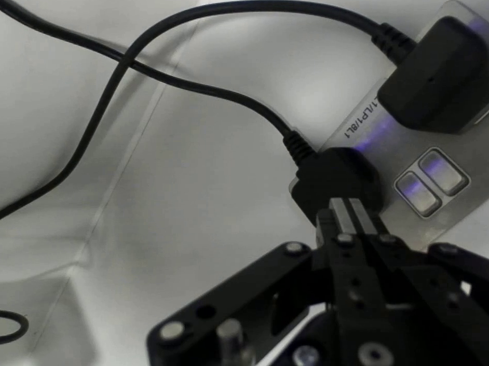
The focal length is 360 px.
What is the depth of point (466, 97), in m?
0.162
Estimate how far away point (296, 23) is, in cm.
23.7
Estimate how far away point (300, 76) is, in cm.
23.9
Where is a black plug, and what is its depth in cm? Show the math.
Position in the image: (337, 174)
Endpoints: (294, 180), (371, 164)
Span in the image = √((371 - 294)² + (180 - 164)²) = 79 px
Real span ≈ 4.7 cm
Distance = focal length × real span / span in the image = 360 × 4.7 / 79 = 21.4 cm
